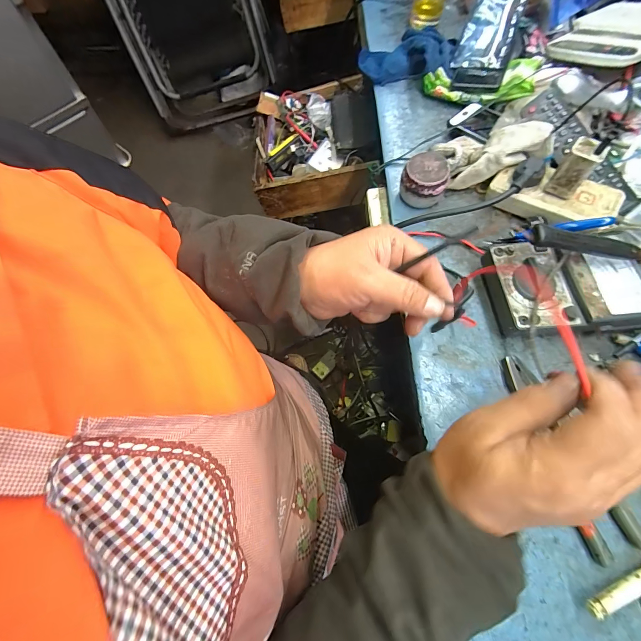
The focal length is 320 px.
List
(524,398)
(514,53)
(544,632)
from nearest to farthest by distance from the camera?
(524,398)
(544,632)
(514,53)

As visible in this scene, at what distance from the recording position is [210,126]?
66.00 inches

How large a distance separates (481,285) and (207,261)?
0.328 metres

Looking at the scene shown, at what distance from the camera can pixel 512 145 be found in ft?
1.382

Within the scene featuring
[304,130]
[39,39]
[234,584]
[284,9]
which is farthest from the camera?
[284,9]

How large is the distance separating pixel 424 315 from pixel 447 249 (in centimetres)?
21.4

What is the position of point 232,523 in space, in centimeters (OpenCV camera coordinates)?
(-5.4, 12.3, 19.1)

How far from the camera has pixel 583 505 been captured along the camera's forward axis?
0.175m

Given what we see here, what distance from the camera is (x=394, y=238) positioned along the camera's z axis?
0.257 meters

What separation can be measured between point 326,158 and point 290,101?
211 mm

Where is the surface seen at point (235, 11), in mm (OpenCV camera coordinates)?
(-377, -1370, 1397)

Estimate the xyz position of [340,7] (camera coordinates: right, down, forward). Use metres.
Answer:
(0.064, -0.987, 0.994)

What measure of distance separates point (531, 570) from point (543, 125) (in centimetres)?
51.5

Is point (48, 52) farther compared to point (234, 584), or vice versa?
point (48, 52)

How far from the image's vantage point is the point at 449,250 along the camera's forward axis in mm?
423

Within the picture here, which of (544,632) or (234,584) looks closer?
(234,584)

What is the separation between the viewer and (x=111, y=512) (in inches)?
5.34

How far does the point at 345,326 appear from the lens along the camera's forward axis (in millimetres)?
1267

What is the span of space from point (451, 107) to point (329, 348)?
85.4 cm

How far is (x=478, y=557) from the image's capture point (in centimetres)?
20.3

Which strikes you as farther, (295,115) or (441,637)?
(295,115)

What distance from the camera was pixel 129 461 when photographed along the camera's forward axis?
0.148m

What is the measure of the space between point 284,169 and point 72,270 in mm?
656
